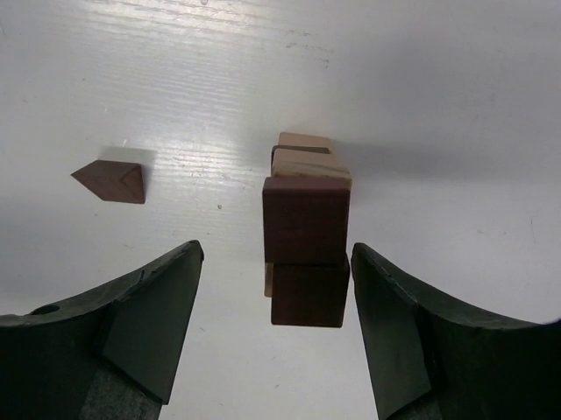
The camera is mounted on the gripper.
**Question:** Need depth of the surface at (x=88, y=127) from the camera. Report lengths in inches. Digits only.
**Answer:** 8.3

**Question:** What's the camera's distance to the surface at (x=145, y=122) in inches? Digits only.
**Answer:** 8.3

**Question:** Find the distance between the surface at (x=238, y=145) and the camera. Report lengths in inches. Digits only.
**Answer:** 8.4

